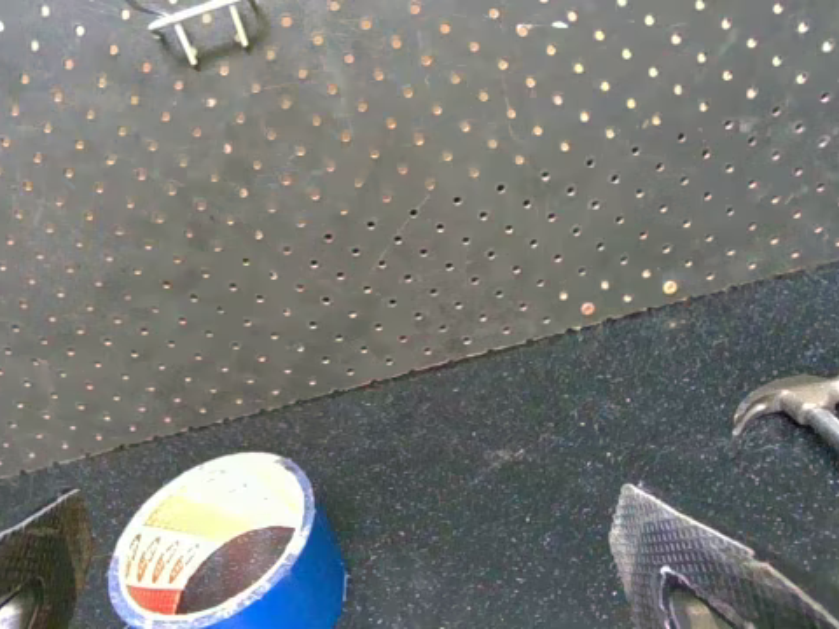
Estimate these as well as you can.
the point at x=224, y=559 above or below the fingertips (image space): Below
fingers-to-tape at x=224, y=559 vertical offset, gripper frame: Down 0.170 metres
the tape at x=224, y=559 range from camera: 0.289 metres
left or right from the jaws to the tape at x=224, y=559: Left
